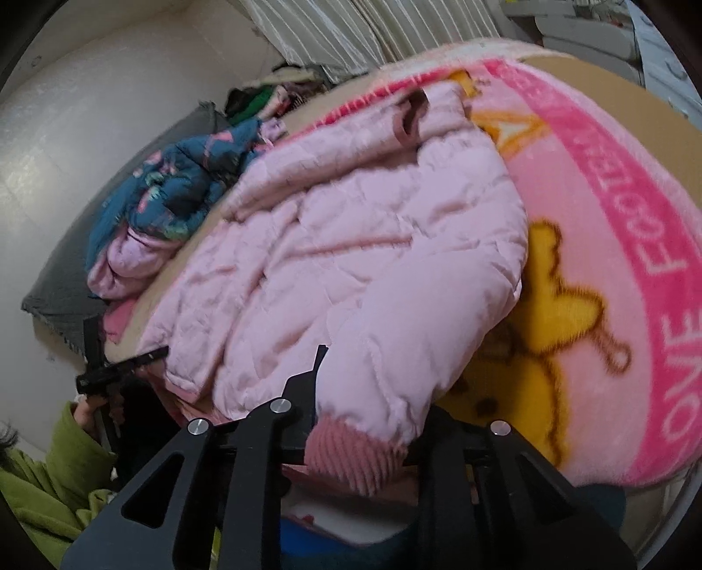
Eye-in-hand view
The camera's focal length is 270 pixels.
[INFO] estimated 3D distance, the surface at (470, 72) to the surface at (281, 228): 60.5 cm
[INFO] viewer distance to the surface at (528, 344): 13.9 cm
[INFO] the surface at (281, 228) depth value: 35.1 cm
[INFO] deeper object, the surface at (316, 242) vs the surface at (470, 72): The surface at (470, 72)
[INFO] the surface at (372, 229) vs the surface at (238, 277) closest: The surface at (372, 229)
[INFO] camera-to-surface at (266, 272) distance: 29.6 cm
